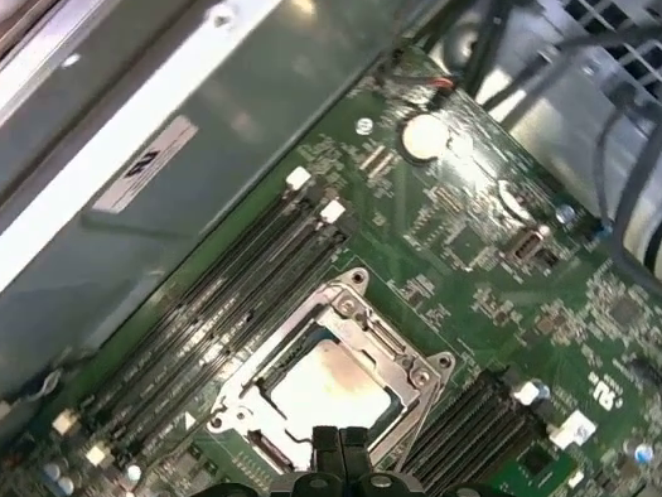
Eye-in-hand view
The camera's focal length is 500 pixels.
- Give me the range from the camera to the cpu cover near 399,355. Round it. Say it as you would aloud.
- Twenty-three centimetres.
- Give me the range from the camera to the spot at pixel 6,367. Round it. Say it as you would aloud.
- Sixteen centimetres.
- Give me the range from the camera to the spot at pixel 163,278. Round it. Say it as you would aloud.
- Twenty-three centimetres.
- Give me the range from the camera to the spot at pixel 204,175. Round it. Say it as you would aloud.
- Seventeen centimetres.
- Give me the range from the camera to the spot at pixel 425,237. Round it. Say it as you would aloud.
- Twenty-three centimetres.
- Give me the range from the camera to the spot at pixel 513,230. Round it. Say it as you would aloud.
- Twenty-three centimetres.
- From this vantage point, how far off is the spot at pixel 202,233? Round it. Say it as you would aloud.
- Twenty-two centimetres.
